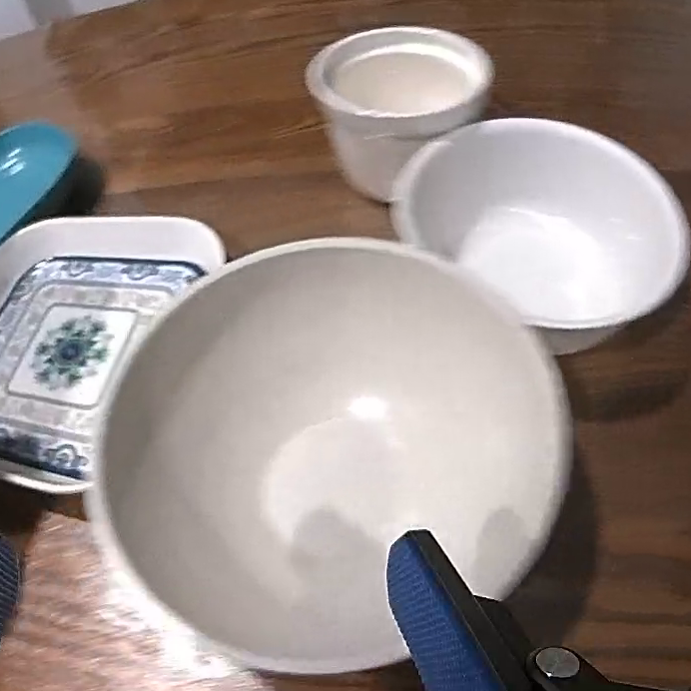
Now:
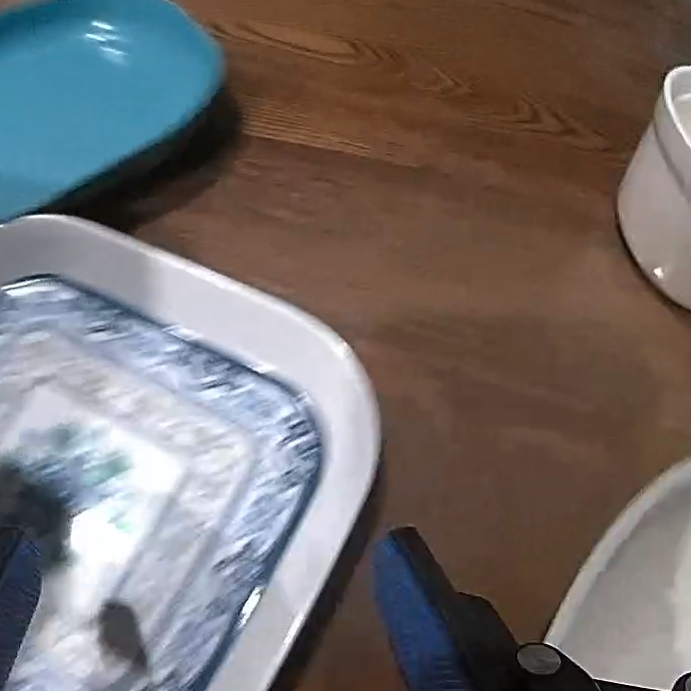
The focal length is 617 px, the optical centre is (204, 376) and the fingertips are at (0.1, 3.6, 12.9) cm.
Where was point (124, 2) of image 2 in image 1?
[22, 134]
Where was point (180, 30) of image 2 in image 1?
[54, 140]
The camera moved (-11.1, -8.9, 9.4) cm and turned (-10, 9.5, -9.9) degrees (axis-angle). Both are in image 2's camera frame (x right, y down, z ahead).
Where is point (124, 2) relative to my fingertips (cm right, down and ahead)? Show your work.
Same point in image 1: (22, 134)
Lens distortion: large, but it mostly cancels out here
With the camera's turn undone = (22, 134) rotated by (10, -9.5, 9.9) degrees = (-57, -65)
Shift in x = -57 - 124 = -181 px
Pixels from centre = -57 - 204 = -261 px
Depth = (focal length * move right - pixels from centre * move ahead) / shift = (617 * (-11.1) - (-261) * 9.4) / (-181) = (-6848.7 - (-2453.4)) / (-181) = -4395.3 / (-181) = 24.3 cm
Right of the camera ≈ -3.7 cm
Down from the camera ≈ -17.1 cm
From the fingertips = (right, down, depth) - fingertips = (-3.7, -17.1, 24.3) - (0.1, 3.6, 12.9) = (-3.8, -20.7, 11.4) cm
If I closed now, would that point be between the fingertips? no
